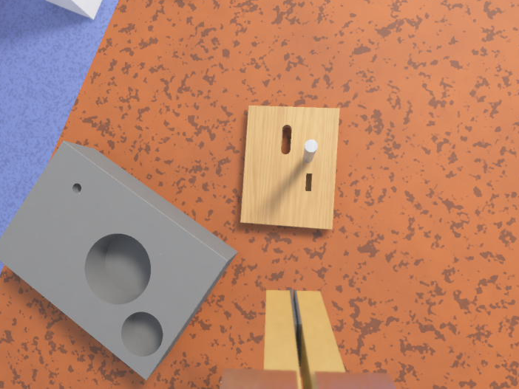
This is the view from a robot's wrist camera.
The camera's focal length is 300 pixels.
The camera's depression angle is 83 degrees.
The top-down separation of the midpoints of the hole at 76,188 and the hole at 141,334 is 12.3 cm.
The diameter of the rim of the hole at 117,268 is 5.4 cm.
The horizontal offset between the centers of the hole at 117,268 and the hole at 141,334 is 5.2 cm.
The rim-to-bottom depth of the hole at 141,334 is 1.7 cm.
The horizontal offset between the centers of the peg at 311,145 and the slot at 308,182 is 2.0 cm.
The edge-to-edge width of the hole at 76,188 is 0.8 cm.
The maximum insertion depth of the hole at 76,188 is 0.6 cm.
